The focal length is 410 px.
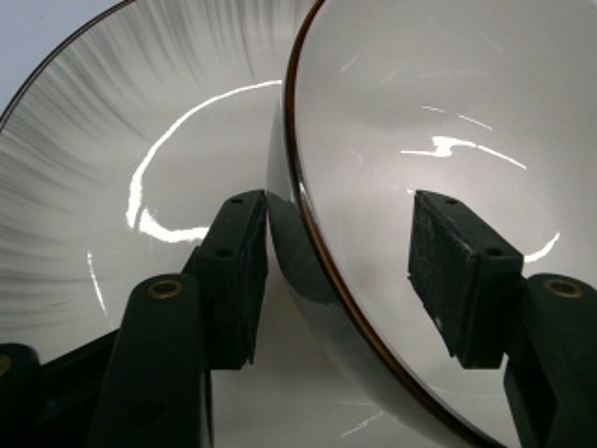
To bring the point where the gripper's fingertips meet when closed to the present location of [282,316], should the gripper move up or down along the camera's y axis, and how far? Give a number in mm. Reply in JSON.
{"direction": "down", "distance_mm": 26}

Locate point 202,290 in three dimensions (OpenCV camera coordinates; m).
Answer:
(-0.015, 0.011, 0.066)

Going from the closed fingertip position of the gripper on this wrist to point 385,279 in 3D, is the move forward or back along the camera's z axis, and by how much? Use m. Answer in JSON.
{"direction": "forward", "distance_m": 0.025}

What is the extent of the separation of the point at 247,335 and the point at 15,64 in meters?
0.133

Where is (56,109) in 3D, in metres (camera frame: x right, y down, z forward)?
(-0.063, -0.030, 0.108)

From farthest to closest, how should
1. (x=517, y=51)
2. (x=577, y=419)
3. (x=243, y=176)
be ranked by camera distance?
(x=243, y=176) → (x=517, y=51) → (x=577, y=419)

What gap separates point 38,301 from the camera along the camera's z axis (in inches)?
3.83

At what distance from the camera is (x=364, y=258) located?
0.137 meters

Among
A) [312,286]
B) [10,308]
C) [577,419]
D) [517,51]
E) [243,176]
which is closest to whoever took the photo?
[577,419]

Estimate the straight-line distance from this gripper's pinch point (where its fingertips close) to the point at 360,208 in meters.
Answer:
0.032

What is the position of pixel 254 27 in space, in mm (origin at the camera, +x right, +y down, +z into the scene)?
(-15, -69, 142)

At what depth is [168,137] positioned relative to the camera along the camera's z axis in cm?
13.1

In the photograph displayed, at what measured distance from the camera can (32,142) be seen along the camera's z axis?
0.339 feet

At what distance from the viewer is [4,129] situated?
3.83 inches

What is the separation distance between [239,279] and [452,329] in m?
0.038

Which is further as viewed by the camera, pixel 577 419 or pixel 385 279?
pixel 385 279

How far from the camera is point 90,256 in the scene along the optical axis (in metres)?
0.111

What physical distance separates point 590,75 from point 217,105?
0.112 m

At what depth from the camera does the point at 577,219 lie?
11.5cm

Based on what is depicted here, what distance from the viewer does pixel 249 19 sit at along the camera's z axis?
14.1cm

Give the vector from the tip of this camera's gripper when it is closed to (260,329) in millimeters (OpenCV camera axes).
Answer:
(-25, 29, 8)

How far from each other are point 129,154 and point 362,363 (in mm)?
97

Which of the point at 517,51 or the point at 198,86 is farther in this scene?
the point at 198,86

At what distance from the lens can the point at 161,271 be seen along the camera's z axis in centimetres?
11.7

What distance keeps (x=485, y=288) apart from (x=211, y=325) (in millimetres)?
45

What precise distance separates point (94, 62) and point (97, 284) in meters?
0.062
